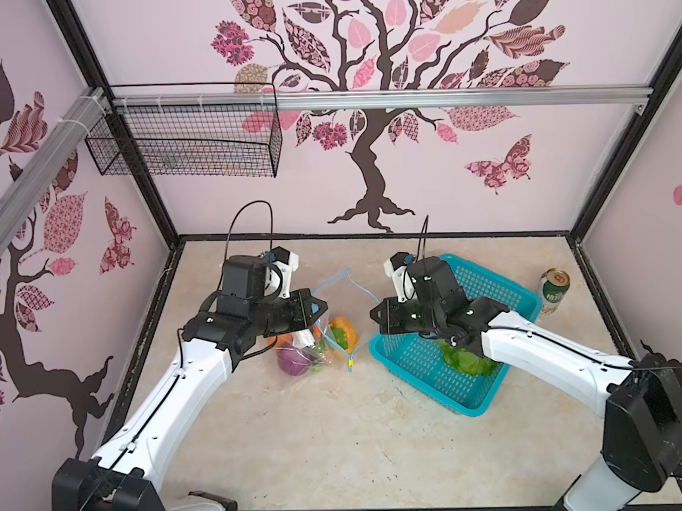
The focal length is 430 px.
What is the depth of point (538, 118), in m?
1.014
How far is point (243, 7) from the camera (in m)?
0.815
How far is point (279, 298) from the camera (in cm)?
69.7
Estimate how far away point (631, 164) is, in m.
1.052
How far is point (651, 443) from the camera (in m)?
0.450
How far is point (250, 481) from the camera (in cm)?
83.4
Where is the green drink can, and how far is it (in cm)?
(554, 284), 98.6 cm
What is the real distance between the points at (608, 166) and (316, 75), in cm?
75.7
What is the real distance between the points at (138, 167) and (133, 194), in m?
0.080
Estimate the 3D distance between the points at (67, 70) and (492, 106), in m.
0.903
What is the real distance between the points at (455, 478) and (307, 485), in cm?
28.8
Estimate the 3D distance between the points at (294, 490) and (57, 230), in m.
0.671
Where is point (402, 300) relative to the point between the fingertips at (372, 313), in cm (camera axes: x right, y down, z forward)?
5.1, -3.2, -8.4
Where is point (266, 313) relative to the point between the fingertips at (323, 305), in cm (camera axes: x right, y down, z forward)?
-8.0, 0.4, -13.5
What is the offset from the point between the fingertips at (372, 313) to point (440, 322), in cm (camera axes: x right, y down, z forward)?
9.8, -0.4, -19.6
